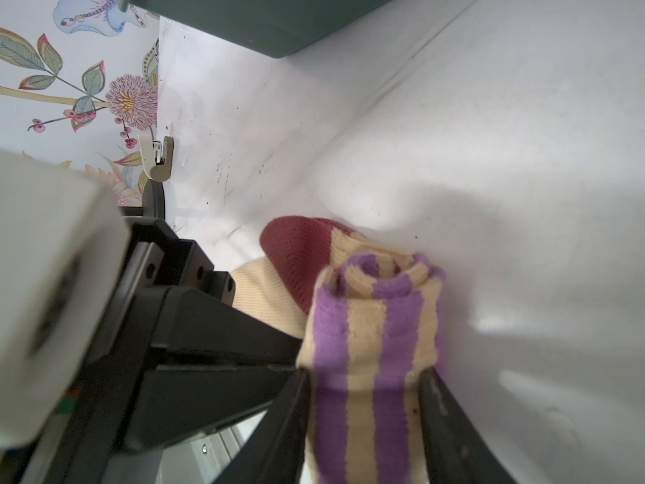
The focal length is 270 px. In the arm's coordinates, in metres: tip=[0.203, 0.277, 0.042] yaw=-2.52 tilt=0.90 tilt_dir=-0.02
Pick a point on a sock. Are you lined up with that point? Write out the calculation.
Sock: at (370, 345)
Going straight down, the gripper lands at: (359, 384)
Gap right in the image ~ 0.013 m
Gap up in the image ~ 0.018 m
Image right, in the arm's axes = (cos(yaw), sin(yaw)) = (cos(-2.52), sin(-2.52)) = (-0.813, -0.582)
Image up, in the arm's axes = (-sin(yaw), cos(yaw)) = (0.582, -0.813)
Move = gap right * image right + gap up * image up = 0.013 * (-0.813, -0.582) + 0.018 * (0.582, -0.813) = (0.000, -0.022) m
Goal = tip + move = (0.203, 0.277) + (0.000, -0.022) = (0.203, 0.255) m
Distance to move = sqrt(0.000**2 + (-0.022)**2) = 0.022 m
Lined up (within 0.02 m)? 0.022 >= 0.02, so no
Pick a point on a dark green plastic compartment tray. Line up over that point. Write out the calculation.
Dark green plastic compartment tray: at (276, 27)
Going straight down, the gripper lands at: (359, 384)
Gap right in the image ~ -0.060 m
Gap up in the image ~ 0.149 m
Image right, in the arm's axes = (cos(yaw), sin(yaw)) = (cos(-2.52), sin(-2.52)) = (-0.813, -0.582)
Image up, in the arm's axes = (-sin(yaw), cos(yaw)) = (0.582, -0.813)
Move = gap right * image right + gap up * image up = -0.060 * (-0.813, -0.582) + 0.149 * (0.582, -0.813) = (0.135, -0.086) m
Goal = tip + move = (0.203, 0.277) + (0.135, -0.086) = (0.338, 0.191) m
Distance to move = sqrt(0.135**2 + (-0.086)**2) = 0.160 m
Already lined up (within 0.02 m)? 0.160 >= 0.02, so no
